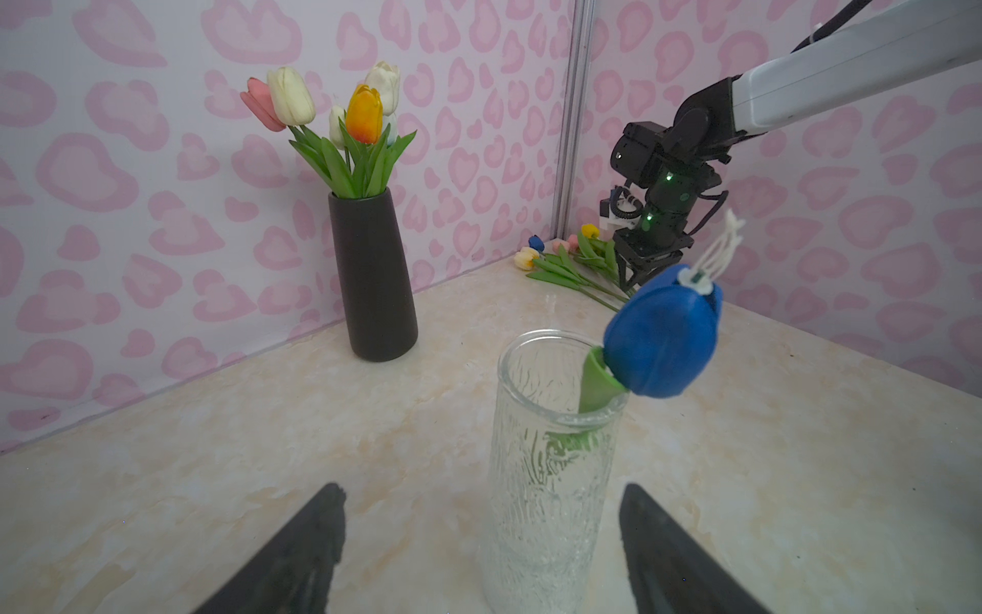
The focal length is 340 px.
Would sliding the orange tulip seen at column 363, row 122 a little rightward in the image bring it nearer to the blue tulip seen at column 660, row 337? Yes.
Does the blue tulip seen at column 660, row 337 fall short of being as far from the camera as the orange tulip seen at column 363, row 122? Yes.
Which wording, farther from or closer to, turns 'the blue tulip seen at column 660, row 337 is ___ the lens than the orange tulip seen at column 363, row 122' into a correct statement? Closer to.
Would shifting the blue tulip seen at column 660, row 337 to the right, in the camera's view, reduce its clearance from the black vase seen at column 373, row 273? No.
